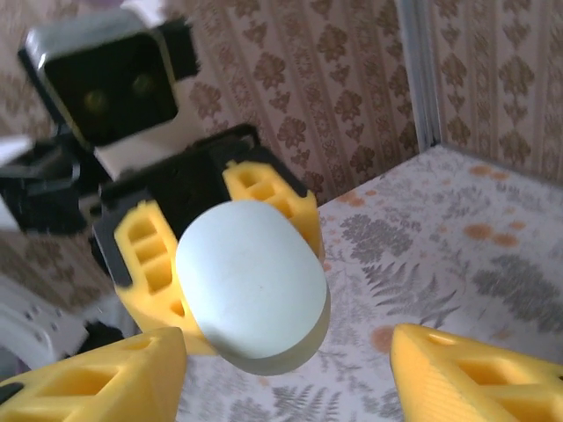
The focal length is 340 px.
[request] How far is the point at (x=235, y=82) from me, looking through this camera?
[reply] 26.4 inches
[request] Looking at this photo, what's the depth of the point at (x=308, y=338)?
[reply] 3.7 inches
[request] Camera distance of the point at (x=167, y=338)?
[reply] 3.3 inches
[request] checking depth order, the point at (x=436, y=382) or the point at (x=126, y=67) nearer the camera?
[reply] the point at (x=436, y=382)
